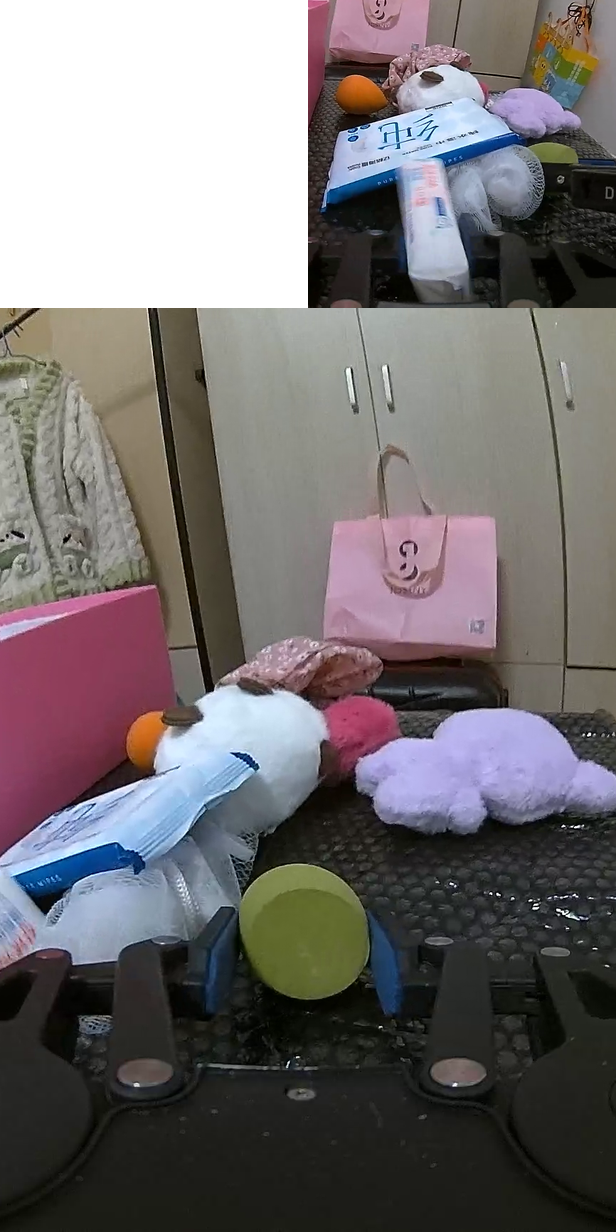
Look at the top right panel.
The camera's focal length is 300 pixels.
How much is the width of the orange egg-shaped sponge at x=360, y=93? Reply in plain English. Measured across, the orange egg-shaped sponge at x=360, y=93 comes to 4.4cm.
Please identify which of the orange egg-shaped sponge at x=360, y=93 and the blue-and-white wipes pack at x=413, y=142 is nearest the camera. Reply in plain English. Comparing the orange egg-shaped sponge at x=360, y=93 with the blue-and-white wipes pack at x=413, y=142, the nearer to the camera is the blue-and-white wipes pack.
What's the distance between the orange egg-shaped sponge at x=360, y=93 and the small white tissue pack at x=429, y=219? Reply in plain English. The estimated distance from the small white tissue pack at x=429, y=219 to the orange egg-shaped sponge at x=360, y=93 is 19.8cm.
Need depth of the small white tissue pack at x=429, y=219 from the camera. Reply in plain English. From where the picture was taken, the small white tissue pack at x=429, y=219 is about 11.9cm away.
